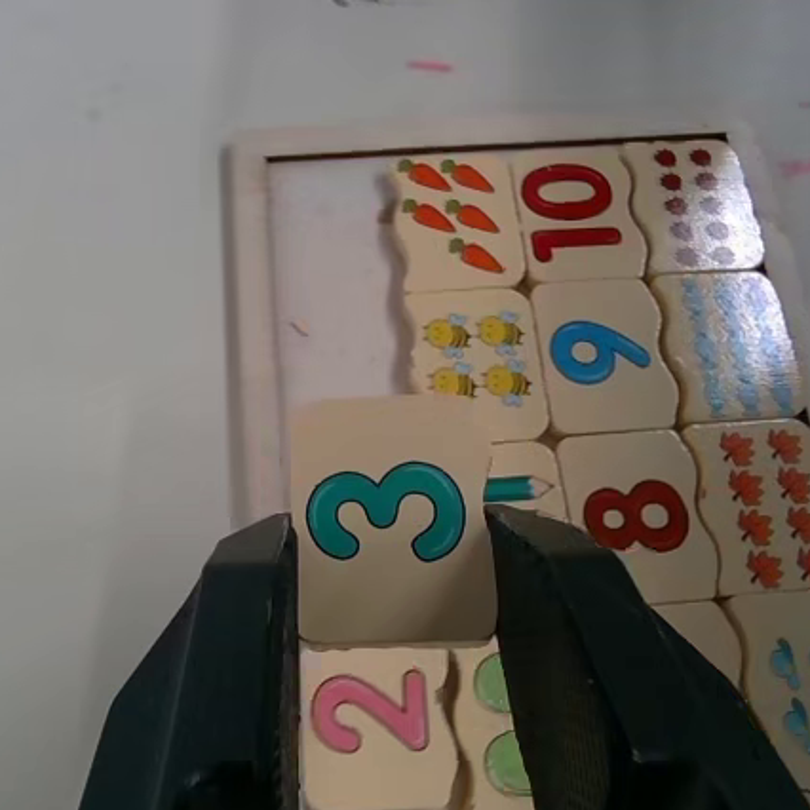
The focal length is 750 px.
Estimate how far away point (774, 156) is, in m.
0.184
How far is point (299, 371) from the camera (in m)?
0.165
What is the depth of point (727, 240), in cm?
17.1
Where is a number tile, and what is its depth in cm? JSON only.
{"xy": [611, 381], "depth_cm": 16.0}
